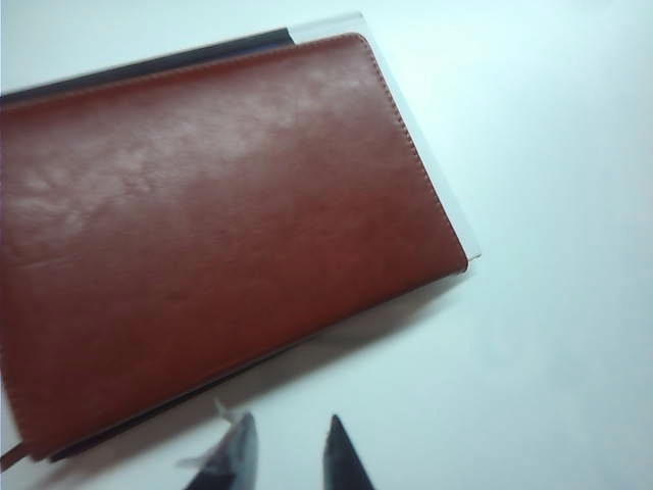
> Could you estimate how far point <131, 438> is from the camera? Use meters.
The camera is separated from point <131, 438> by 0.223 m.
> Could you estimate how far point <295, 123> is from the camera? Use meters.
The camera is separated from point <295, 123> by 0.231 m.
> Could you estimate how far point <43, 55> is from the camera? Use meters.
The camera is separated from point <43, 55> by 0.251 m.
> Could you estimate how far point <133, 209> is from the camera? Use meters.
The camera is separated from point <133, 209> by 0.201 m.
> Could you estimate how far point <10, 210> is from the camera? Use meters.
The camera is separated from point <10, 210> by 0.189 m.
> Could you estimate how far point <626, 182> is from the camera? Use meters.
The camera is separated from point <626, 182> by 0.345 m.
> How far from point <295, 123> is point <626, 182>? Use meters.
In the real scene, point <626, 182> and point <295, 123> are separated by 0.262 m, point to point.
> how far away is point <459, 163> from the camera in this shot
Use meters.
Point <459, 163> appears at a camera distance of 0.309 m.
